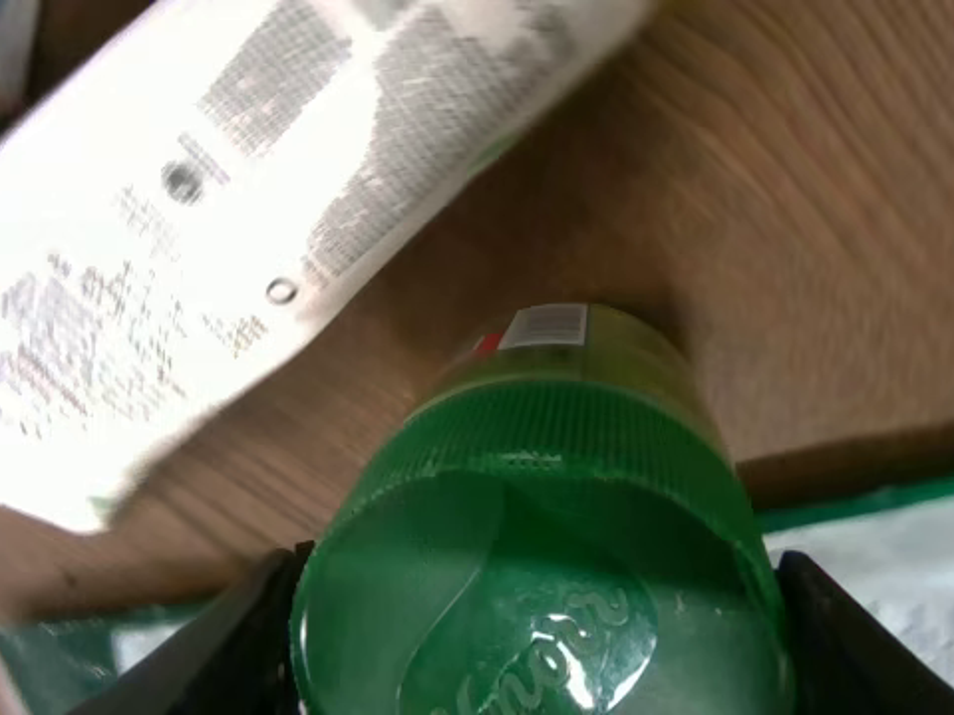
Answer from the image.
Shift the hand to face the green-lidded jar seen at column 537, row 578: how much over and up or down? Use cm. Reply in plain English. You'd go 0.2 centimetres right and 1.5 centimetres up.
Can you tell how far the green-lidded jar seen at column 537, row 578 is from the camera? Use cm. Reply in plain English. Looks like 7.6 centimetres.
